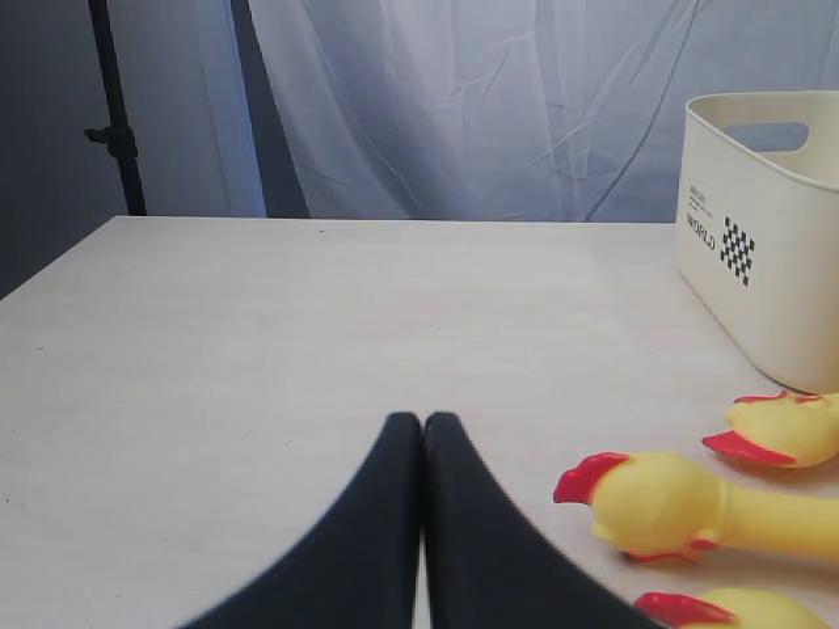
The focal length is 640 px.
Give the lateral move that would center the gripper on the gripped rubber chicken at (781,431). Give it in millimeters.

Right 193 mm.

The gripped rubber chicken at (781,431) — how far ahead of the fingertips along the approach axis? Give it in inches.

About 8 in.

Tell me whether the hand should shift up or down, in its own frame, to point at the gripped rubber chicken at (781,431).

Down.

